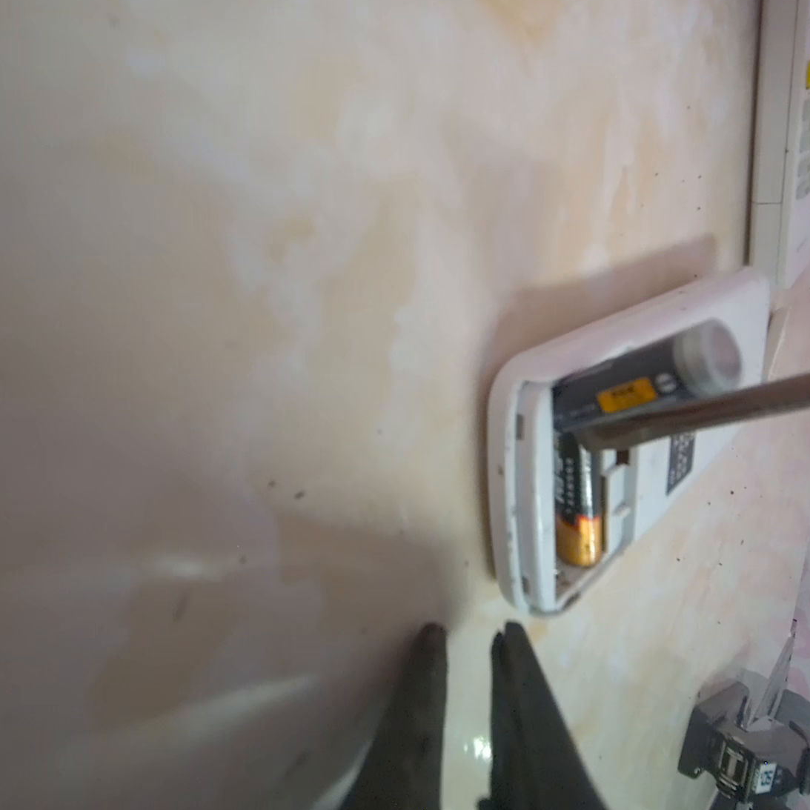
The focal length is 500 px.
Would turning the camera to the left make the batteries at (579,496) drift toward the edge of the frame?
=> Yes.
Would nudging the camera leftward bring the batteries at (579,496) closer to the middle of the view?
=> No.
